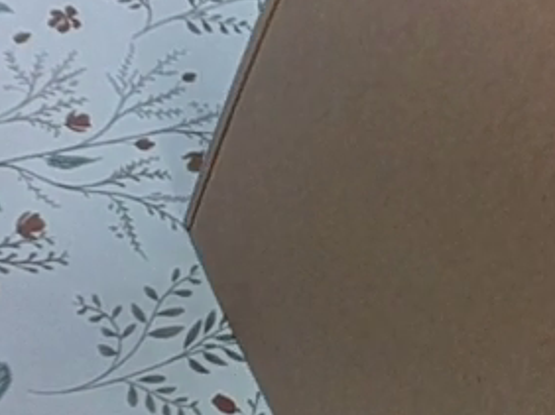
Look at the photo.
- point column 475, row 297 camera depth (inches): 5.9
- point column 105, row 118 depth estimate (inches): 11.4
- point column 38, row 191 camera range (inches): 10.4
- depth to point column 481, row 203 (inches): 5.6
